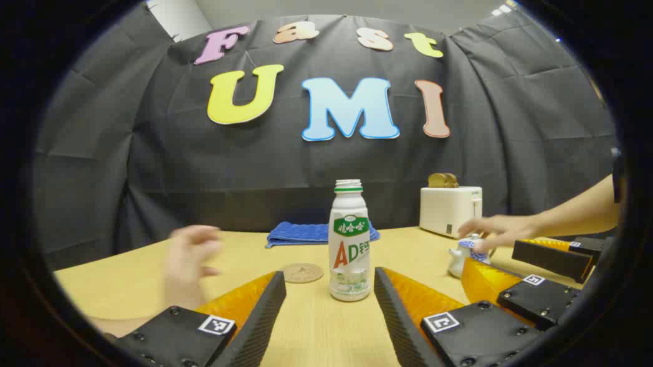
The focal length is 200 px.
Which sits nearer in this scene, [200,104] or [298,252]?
[298,252]

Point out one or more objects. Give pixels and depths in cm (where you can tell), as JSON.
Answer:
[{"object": "small white teapot", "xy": [463, 259]}, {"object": "folded blue cloth", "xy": [312, 233], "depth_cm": 64.6}, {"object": "round cork coaster", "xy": [303, 272], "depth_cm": 39.6}, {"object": "wooden table", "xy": [324, 345]}, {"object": "white water bottle", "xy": [349, 239]}, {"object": "white toaster", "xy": [450, 208], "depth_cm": 51.1}]

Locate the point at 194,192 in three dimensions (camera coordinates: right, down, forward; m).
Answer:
(-0.553, 0.043, 0.705)

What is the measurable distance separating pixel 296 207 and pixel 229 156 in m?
0.347

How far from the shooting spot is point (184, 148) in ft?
2.300

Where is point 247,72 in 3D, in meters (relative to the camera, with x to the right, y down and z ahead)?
(-0.360, -0.573, 0.722)

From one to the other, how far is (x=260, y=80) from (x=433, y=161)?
0.833 metres

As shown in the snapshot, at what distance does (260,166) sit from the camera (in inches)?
28.07

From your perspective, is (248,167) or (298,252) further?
(248,167)

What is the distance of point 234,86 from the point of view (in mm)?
718

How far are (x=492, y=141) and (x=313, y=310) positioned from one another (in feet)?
3.617

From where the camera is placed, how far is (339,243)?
10.73 inches

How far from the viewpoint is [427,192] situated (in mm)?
626

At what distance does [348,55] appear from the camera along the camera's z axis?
73.2cm

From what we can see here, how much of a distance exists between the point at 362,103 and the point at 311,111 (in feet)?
0.666

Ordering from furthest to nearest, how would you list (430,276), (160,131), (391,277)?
(160,131) → (430,276) → (391,277)

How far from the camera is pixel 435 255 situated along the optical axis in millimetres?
413

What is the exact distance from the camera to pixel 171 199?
2.290 feet
